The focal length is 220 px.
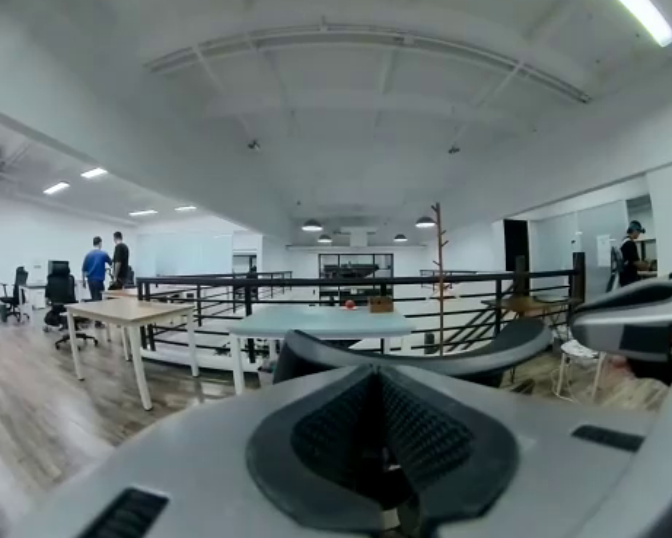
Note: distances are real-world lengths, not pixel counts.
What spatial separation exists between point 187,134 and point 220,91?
0.797m

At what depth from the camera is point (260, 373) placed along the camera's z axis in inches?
71.69

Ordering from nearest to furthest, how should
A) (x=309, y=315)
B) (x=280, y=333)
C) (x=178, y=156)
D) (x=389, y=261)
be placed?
1. (x=280, y=333)
2. (x=309, y=315)
3. (x=178, y=156)
4. (x=389, y=261)

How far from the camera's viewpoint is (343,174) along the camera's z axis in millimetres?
5096

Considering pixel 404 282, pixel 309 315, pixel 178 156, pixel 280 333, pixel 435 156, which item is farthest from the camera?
pixel 435 156

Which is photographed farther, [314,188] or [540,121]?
[314,188]

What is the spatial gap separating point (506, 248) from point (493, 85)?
13.391 ft

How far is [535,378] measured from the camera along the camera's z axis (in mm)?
1564

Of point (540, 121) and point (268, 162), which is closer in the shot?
point (540, 121)

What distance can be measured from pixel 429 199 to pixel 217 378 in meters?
6.486

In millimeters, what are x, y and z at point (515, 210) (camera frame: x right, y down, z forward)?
(3513, -1148, 3386)

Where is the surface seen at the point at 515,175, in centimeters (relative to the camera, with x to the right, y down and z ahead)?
(348.6, -185.3, 324.3)

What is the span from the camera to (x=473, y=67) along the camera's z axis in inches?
72.68

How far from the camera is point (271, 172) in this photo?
501.7cm

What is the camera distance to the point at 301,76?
7.826 feet

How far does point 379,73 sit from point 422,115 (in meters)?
1.120

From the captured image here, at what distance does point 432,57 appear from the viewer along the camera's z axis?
6.119ft

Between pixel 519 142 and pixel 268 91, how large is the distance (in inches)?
178.41

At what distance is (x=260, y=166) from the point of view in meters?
4.776

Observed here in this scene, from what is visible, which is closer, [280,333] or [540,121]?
[280,333]

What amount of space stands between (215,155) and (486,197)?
5.631 meters

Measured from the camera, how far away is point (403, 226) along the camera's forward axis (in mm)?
7359

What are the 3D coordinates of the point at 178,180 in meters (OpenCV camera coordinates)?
(-2.352, -1.256, 2.829)
